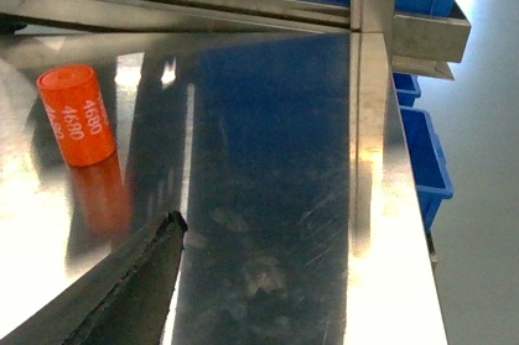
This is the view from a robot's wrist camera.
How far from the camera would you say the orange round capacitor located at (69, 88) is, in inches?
16.7
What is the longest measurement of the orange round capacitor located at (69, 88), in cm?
9.1
